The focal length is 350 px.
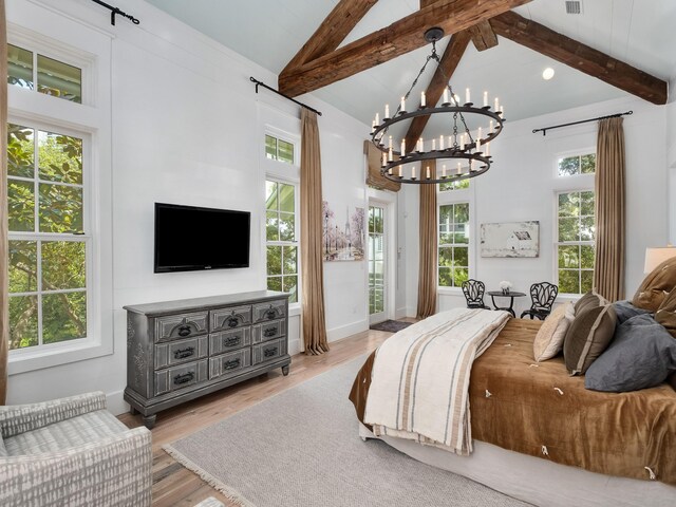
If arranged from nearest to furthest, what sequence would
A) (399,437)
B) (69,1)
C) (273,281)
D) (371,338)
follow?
(399,437) < (69,1) < (273,281) < (371,338)

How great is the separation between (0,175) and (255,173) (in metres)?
2.23

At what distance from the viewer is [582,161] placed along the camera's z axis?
17.7 feet

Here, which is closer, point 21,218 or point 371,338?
point 21,218

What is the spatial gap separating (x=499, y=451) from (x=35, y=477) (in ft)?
6.96

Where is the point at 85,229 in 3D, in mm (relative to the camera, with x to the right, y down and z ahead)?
(-2036, -191, 2822)

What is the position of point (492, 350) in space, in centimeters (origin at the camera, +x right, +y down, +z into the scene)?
(105, 66, 238)

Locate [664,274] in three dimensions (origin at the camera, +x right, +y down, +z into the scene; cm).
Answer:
(221, 14, 237)

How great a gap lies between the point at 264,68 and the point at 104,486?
164 inches

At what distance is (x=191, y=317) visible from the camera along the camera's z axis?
2.92 meters

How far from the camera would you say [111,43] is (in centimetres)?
287

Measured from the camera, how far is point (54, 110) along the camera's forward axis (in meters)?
2.57

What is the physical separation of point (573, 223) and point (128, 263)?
239 inches

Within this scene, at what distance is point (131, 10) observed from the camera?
298 cm

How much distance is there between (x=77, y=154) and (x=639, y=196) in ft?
21.7

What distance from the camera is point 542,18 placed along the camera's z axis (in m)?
4.27

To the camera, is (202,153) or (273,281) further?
(273,281)

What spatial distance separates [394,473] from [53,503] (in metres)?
1.68

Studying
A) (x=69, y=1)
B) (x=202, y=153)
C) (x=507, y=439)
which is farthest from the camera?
(x=202, y=153)

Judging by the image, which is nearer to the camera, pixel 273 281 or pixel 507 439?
pixel 507 439

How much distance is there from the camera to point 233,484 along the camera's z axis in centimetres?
204

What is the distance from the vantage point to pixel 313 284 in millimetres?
4582

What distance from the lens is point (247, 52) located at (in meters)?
3.88
